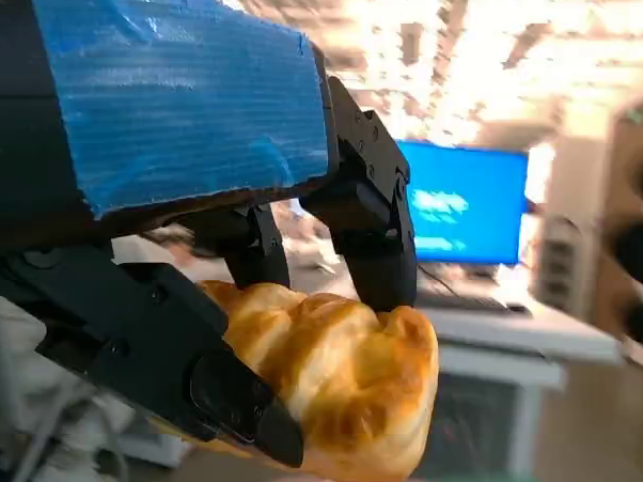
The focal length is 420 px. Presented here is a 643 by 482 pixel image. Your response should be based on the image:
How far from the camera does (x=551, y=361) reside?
92.5cm

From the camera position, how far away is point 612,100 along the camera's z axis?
3.626 meters

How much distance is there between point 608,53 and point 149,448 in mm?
3972

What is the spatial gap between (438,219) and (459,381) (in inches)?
17.17

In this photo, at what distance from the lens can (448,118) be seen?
169.73 inches

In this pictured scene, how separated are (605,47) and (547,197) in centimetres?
127.2

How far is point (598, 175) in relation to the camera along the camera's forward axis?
3.665 m

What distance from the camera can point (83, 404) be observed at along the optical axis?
1165 millimetres

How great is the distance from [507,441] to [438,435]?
16.5 cm

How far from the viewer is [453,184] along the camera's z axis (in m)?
1.184

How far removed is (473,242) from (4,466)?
132.2 cm

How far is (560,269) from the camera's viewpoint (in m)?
3.788

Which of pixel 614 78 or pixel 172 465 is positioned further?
pixel 614 78

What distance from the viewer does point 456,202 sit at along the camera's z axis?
1186mm

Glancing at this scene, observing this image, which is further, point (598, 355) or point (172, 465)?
point (172, 465)

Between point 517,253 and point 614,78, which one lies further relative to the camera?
point 614,78

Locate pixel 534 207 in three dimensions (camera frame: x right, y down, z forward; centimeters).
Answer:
(200.1, -31.0, 392.1)

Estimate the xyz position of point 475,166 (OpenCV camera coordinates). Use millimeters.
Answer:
(436, -211, 1185)

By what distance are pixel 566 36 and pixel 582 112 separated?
0.900m

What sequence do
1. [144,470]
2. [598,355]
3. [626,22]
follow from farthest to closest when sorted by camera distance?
[626,22] → [144,470] → [598,355]

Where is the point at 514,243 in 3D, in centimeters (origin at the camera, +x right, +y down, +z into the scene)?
(54.9, 0.7, 118.9)

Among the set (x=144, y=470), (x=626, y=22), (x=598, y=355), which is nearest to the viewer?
(x=598, y=355)

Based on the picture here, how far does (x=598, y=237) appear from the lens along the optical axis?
3640 mm
